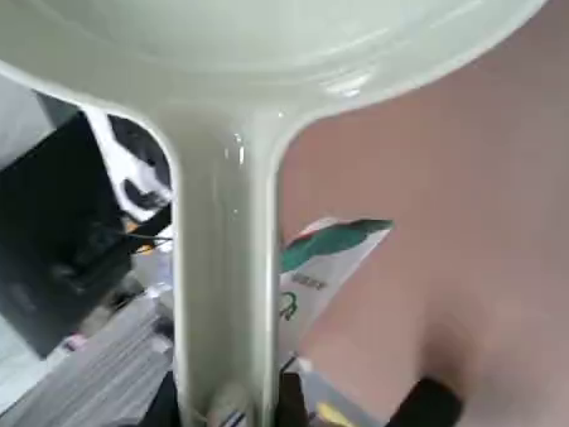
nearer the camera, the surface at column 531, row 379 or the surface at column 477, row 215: The surface at column 477, row 215.
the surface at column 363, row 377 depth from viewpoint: 107 cm.
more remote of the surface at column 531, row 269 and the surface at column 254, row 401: The surface at column 531, row 269.
